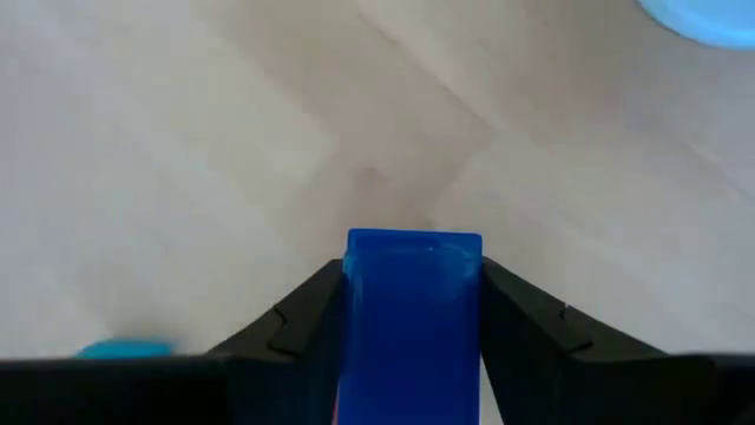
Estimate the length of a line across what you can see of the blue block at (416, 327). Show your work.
Real size: about 3.1 cm
Edges: (347, 326), (478, 329)
Apparent size = sqrt((478 - 347)^2 + (329 - 326)^2) = 131 px
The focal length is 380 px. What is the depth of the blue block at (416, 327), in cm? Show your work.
Distance from the camera = focal length * real size / apparent size = 380 * 3.1 / 131 = 9.0 cm
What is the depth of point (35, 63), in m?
0.188
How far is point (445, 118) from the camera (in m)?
0.168
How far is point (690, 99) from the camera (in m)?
0.157
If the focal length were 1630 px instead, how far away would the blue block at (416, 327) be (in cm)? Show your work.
Distance from the camera = focal length * real size / apparent size = 1630 * 3.1 / 131 = 38.6 cm
